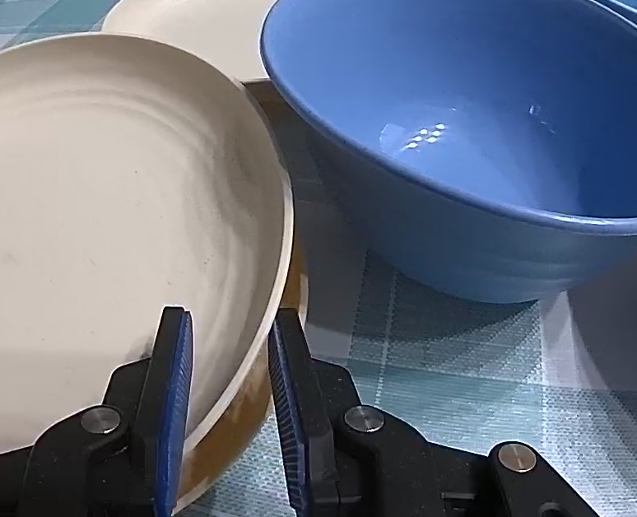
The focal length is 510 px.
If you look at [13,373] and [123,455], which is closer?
[123,455]

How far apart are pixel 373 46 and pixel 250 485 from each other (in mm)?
190

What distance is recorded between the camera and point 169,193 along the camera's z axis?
18.7 cm

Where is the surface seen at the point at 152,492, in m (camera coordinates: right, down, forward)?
(-0.023, 0.035, 0.066)

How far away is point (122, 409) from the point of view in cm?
8.3

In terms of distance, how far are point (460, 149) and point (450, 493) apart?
0.638ft

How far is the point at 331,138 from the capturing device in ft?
0.411

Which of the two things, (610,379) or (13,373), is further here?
(610,379)

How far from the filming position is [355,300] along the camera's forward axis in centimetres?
21.0

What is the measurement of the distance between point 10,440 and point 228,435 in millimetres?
80

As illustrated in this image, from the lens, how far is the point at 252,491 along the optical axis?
161mm

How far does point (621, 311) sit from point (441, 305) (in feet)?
0.303

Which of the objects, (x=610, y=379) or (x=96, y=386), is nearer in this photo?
(x=96, y=386)

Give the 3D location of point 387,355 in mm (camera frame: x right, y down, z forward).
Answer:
(28, 38, 195)

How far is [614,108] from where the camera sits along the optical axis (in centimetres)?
20.2

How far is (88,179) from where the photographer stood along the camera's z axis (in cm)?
19.0

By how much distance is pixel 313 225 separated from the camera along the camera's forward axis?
0.231 m

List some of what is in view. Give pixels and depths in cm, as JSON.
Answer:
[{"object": "large cream plate", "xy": [39, 224], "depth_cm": 18.0}]
